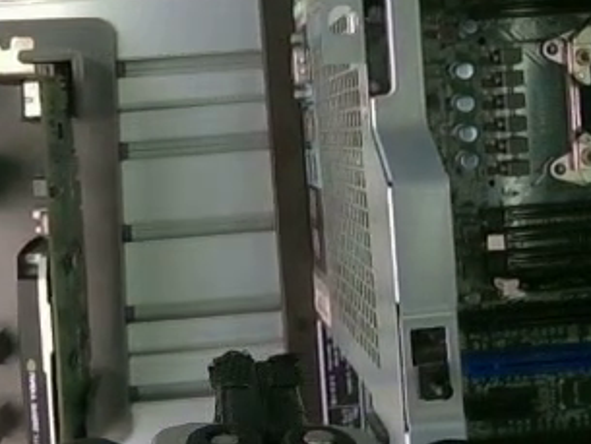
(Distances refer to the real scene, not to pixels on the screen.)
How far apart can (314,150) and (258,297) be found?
0.09m

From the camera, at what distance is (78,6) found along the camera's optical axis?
1.156ft

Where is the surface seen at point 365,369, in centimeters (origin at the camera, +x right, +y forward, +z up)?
(2.2, 26.1, -4.8)

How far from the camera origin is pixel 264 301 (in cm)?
37.8

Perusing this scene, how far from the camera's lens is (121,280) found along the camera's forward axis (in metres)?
0.37

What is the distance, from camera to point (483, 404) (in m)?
0.38

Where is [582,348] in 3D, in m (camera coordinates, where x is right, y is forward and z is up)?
(0.133, 0.380, -0.058)

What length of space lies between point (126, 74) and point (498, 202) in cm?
18.6

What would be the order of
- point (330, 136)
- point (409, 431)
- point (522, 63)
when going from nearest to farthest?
point (409, 431)
point (330, 136)
point (522, 63)

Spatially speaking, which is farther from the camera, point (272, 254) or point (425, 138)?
point (272, 254)

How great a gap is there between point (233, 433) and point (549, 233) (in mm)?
286

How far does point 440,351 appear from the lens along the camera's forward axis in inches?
8.47

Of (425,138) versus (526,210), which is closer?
(425,138)

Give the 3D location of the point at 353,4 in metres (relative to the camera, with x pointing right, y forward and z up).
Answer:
(0.017, 0.217, 0.062)

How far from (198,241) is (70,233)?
0.251 ft

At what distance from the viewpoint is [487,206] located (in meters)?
0.37

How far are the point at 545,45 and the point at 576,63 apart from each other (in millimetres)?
16

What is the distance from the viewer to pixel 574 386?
0.38 meters

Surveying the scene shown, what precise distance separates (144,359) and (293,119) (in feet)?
0.45

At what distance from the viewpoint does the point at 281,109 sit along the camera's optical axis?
352mm

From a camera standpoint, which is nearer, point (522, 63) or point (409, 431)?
point (409, 431)

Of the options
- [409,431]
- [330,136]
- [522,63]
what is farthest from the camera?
[522,63]

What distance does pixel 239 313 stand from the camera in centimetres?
37.8
